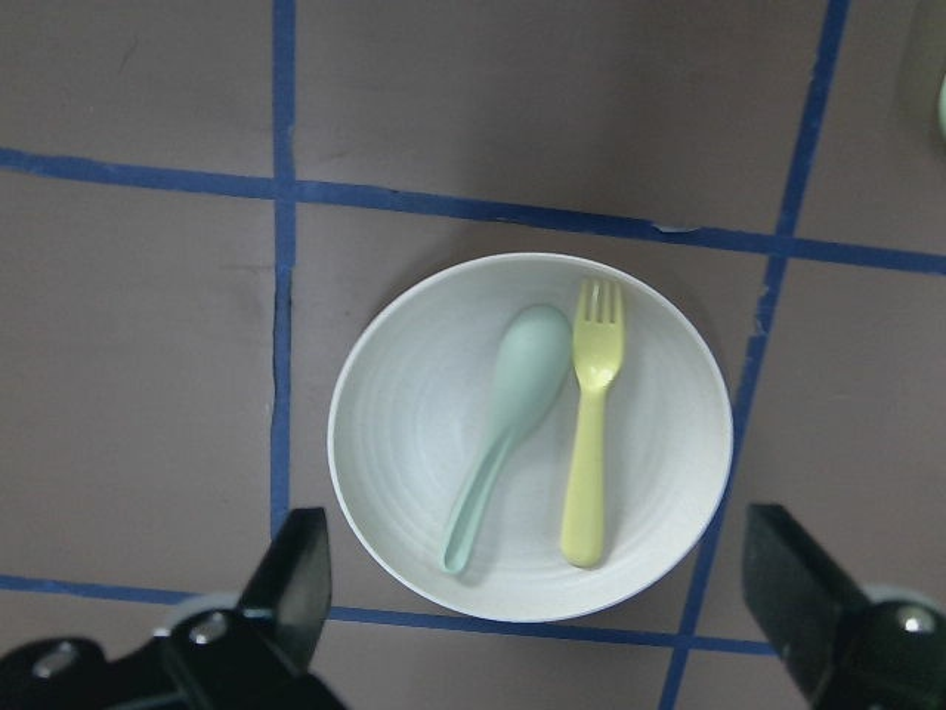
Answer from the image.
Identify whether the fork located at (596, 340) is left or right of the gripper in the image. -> right
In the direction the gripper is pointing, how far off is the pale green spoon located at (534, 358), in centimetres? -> 17.6
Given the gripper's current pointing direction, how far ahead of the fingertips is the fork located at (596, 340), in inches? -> 7.2
